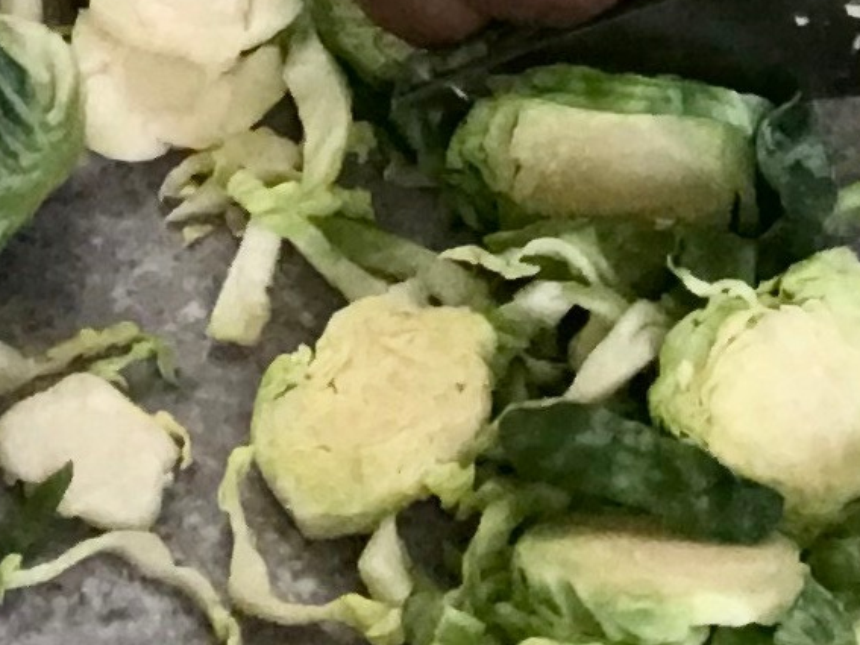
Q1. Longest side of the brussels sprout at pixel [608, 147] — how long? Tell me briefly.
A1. It comes to about 0.030 m.

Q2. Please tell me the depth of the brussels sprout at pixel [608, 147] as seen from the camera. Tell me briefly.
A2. Estimated at 0.293 m.

